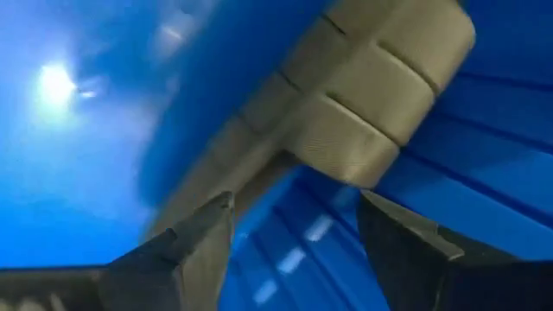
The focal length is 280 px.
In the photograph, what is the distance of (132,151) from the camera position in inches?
6.53

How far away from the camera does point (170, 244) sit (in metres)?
0.06

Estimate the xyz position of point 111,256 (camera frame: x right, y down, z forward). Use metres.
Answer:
(-0.108, 0.067, 0.185)

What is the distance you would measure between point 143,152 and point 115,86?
1.59 inches

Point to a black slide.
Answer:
(363, 104)

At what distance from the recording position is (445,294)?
0.201ft

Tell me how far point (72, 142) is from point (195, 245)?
0.429 ft

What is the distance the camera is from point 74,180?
16.0cm

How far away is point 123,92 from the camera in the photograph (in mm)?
152

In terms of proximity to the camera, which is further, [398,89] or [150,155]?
[150,155]

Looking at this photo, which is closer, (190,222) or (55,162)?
(190,222)

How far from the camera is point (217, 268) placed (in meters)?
0.08

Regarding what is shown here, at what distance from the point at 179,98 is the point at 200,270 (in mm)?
120

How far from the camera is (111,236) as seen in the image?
0.593 feet

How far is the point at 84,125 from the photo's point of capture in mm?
151

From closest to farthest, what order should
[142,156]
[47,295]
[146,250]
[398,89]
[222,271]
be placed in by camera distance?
[47,295], [146,250], [222,271], [398,89], [142,156]

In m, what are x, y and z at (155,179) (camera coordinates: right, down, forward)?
(-0.075, 0.016, 0.177)

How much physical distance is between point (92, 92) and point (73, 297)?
141 millimetres
